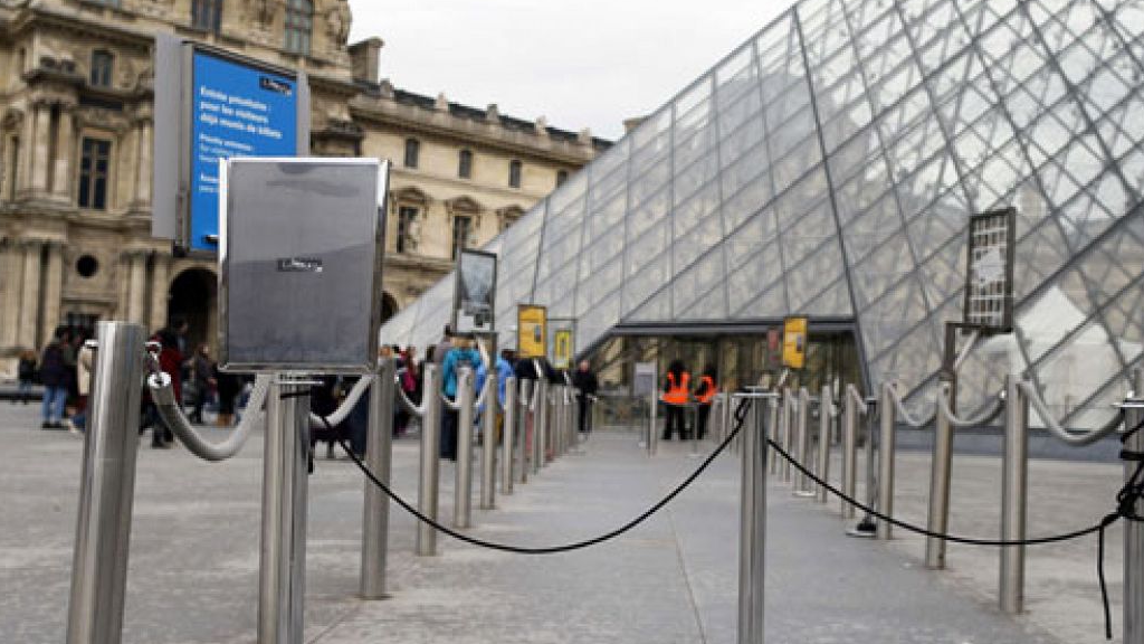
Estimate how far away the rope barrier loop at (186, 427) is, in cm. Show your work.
Edge pixels: (146, 385), (272, 385)
Actual size ~ 30.1 cm
Size in the image = 272 - 146 = 126 px
Focal length ~ 1220 px
Distance = focal length * actual size / size in the image = 1220 * 30.1 / 126 = 291.4 cm
